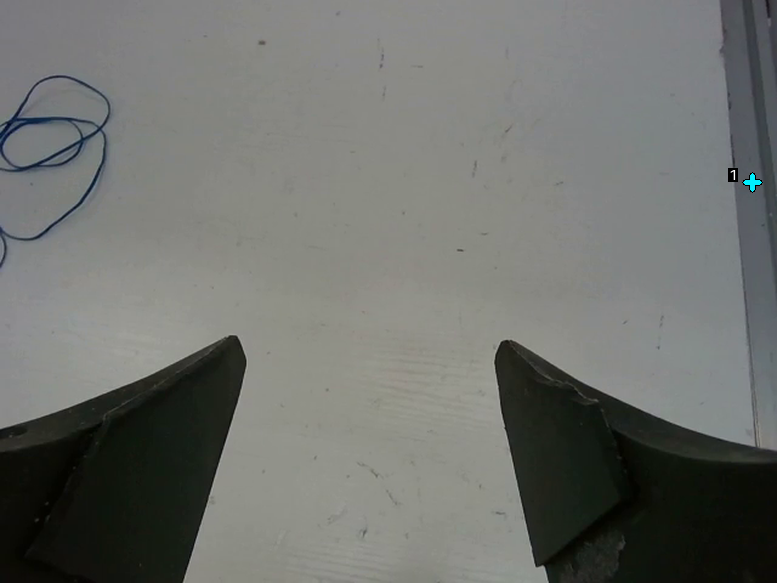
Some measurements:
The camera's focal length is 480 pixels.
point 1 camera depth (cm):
34
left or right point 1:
right
